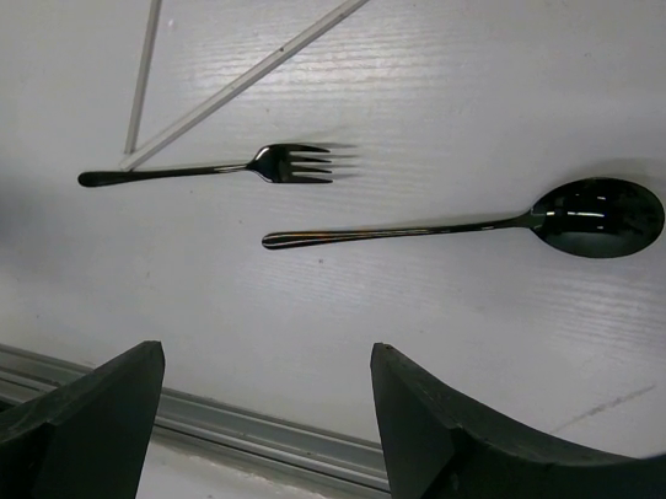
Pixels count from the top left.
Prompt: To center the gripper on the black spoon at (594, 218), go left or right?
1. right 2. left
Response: 1. right

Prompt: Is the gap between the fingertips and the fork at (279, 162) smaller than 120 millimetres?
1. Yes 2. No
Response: 2. No

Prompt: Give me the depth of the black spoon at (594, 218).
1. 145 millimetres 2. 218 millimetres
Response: 2. 218 millimetres

